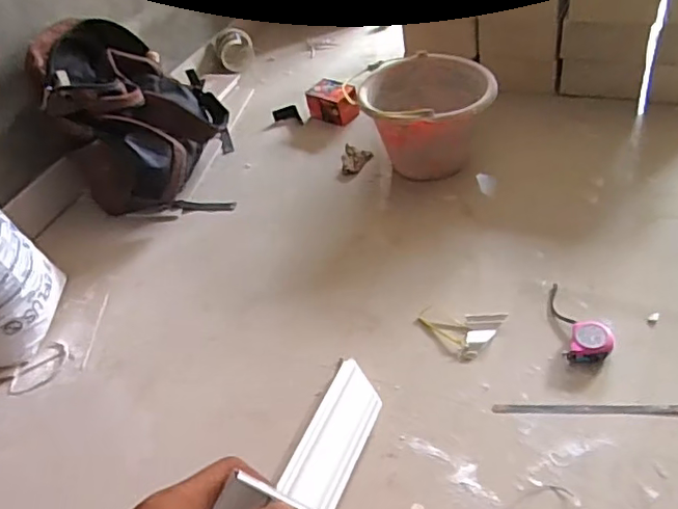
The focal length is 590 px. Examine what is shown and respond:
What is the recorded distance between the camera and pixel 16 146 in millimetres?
1449

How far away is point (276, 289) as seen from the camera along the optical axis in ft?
4.001

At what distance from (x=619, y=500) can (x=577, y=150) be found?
90.6cm

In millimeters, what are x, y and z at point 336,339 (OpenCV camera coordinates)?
(-3, 158, 1109)

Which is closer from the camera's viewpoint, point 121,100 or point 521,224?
point 521,224

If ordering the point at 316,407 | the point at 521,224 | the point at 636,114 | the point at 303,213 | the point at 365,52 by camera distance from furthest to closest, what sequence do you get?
the point at 365,52, the point at 636,114, the point at 303,213, the point at 521,224, the point at 316,407

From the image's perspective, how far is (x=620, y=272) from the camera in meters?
1.100

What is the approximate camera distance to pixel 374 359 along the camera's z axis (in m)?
1.057

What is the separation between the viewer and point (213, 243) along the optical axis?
132.9 centimetres

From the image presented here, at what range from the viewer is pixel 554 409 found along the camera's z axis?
91.6 cm

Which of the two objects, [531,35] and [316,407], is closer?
[316,407]

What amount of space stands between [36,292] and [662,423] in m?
1.142

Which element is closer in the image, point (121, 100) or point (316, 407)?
point (316, 407)

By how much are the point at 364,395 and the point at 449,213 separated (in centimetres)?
49.3

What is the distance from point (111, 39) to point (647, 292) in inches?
57.45

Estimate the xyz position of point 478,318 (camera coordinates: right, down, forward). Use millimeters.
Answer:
(252, 116, 1060)

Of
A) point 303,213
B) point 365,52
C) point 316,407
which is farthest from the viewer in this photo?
point 365,52

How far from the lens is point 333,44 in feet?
7.164

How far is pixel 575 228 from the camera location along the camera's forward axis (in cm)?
120.3

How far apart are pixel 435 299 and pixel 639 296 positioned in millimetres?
372

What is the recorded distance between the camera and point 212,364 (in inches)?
44.67

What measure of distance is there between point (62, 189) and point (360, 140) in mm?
761

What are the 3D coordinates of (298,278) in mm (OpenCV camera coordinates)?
(-82, 50, 1224)
